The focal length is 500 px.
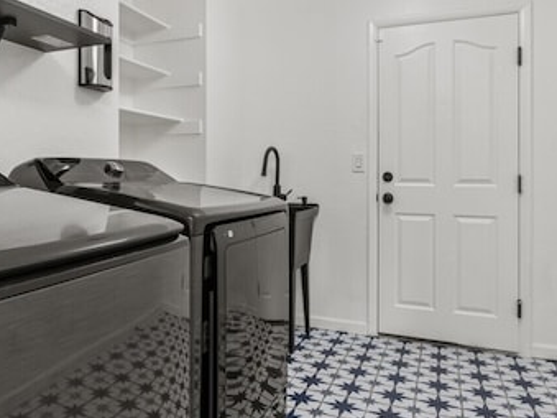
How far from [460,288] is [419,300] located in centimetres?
26

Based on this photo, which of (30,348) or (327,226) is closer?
(30,348)

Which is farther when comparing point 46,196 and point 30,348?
point 46,196

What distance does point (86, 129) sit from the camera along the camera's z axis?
6.11 ft

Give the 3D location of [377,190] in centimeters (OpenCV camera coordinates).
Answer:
(64, -13, 332)

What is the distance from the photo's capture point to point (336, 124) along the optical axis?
3.37 metres

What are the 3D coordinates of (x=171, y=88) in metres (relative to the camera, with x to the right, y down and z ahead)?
(-0.67, -0.75, 3.02)

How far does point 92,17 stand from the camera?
5.92 ft

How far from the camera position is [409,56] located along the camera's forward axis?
3205mm

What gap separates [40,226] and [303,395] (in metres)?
1.89

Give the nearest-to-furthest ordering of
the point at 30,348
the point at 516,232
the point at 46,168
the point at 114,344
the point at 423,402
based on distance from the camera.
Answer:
1. the point at 30,348
2. the point at 114,344
3. the point at 46,168
4. the point at 423,402
5. the point at 516,232

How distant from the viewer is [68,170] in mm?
1529

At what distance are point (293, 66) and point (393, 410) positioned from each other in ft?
7.29

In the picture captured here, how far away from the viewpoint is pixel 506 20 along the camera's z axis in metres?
3.02

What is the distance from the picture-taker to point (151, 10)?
10.1 ft

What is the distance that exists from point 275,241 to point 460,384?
1.53 metres

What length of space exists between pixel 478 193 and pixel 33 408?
9.51 feet

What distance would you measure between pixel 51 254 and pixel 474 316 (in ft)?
9.61

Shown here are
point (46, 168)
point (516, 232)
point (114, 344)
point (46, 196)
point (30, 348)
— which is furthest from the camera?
point (516, 232)

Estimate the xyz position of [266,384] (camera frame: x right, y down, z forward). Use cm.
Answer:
(-4, 56, 166)

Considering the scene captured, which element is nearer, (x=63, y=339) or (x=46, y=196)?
(x=63, y=339)

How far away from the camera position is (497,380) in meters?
2.71

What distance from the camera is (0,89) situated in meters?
1.50
